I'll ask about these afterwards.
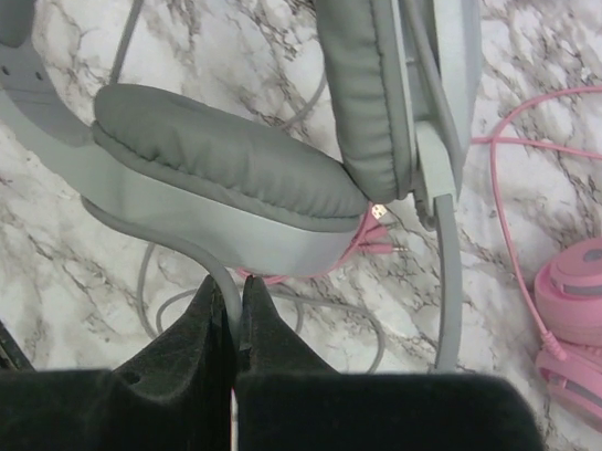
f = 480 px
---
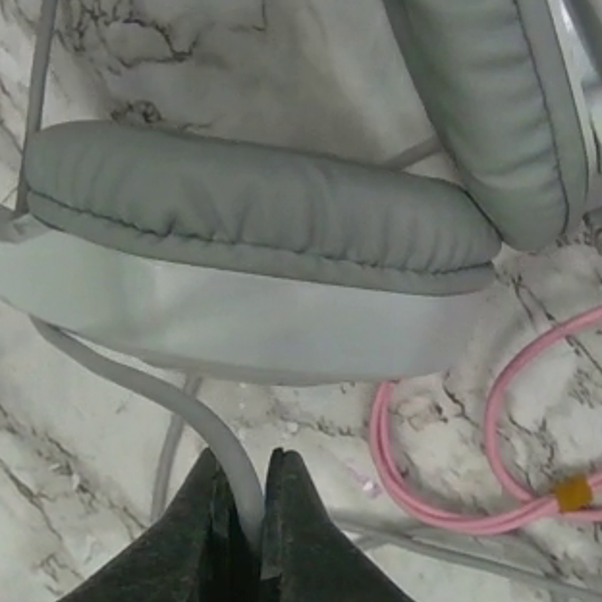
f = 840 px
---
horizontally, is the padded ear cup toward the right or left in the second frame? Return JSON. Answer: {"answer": "left"}
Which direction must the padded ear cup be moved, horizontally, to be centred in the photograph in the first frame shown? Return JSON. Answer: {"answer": "right"}
